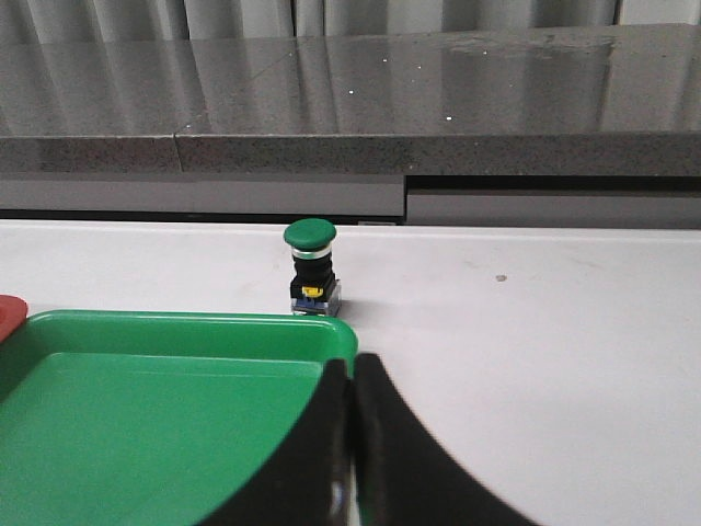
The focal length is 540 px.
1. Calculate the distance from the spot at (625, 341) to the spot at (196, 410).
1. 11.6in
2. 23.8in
1
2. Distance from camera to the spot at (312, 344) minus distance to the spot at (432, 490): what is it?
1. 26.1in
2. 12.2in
2
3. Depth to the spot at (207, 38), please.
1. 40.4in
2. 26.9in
1
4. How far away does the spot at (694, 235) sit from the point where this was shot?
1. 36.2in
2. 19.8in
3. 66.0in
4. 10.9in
2
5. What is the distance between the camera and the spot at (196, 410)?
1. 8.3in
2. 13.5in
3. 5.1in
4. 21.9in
2
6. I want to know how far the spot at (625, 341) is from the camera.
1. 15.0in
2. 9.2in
1
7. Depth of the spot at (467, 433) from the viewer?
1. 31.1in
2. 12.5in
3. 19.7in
2
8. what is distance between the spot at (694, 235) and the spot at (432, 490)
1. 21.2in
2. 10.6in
1
